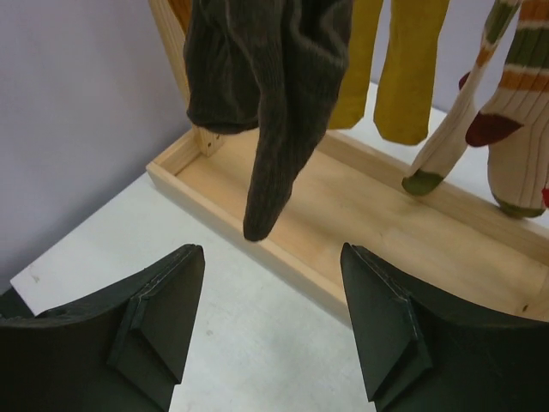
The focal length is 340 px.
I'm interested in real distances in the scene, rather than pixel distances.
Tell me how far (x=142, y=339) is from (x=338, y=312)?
0.376 metres

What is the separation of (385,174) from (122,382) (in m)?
0.503

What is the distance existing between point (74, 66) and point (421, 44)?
0.418m

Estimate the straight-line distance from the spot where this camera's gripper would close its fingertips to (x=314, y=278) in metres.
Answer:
0.274

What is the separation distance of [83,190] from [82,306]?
0.528 metres

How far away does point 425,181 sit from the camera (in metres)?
0.445

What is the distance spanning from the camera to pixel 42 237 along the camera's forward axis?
51.9cm

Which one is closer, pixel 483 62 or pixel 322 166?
pixel 483 62

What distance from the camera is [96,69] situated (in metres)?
0.454

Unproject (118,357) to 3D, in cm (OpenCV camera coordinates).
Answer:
(-3.2, 3.2, 7.0)

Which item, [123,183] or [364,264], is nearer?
[364,264]

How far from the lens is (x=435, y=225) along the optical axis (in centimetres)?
48.9

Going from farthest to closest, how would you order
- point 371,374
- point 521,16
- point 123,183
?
point 123,183 > point 521,16 > point 371,374

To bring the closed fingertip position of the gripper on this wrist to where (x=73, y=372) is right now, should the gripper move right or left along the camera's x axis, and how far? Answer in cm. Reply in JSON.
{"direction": "left", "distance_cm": 3.1}

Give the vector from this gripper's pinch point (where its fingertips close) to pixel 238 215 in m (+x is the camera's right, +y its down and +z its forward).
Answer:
(-0.051, -0.002, 0.374)

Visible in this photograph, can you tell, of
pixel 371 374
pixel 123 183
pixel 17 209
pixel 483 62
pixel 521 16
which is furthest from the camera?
pixel 123 183

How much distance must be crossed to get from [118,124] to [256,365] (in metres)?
0.407

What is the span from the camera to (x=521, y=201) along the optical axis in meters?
0.400

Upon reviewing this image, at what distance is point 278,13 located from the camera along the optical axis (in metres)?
0.096

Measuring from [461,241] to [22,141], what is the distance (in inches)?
23.65

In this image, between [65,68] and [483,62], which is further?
[65,68]

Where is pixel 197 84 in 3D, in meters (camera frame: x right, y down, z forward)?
(-0.036, -0.058, 0.163)

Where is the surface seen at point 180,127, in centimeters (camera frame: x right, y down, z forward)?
(-17.2, -14.4, 62.9)

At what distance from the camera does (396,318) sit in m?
0.086

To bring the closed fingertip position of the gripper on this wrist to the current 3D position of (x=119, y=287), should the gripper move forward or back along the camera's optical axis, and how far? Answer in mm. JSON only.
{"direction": "back", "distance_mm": 56}

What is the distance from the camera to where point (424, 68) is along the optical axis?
1.204 ft

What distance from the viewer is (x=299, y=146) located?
0.117 metres
